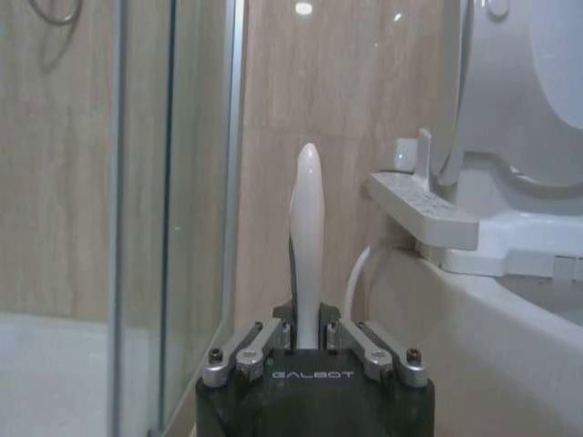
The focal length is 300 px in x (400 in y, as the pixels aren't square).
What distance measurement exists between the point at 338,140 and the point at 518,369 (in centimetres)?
61.1

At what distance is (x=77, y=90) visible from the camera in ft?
2.624

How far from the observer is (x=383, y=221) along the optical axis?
625mm

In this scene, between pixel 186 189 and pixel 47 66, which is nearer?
pixel 186 189

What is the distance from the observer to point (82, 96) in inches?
31.52

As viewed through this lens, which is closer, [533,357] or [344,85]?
[533,357]

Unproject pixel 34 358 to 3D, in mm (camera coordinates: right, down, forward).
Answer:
(-641, 256, 725)

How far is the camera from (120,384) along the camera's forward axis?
1.166 ft

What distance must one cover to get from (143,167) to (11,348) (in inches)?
29.36

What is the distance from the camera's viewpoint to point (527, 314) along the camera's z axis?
1.036 ft

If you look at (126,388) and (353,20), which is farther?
(353,20)

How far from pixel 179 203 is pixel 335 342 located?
0.397 meters

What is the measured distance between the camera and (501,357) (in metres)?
0.326

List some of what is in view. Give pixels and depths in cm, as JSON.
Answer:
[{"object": "white handle", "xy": [308, 241], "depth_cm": 17.4}]

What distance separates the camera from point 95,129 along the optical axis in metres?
0.804

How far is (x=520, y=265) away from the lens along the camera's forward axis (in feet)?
1.492

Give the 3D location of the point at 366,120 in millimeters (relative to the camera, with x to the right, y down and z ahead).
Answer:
(205, -210, 824)

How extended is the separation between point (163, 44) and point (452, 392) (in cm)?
51.7
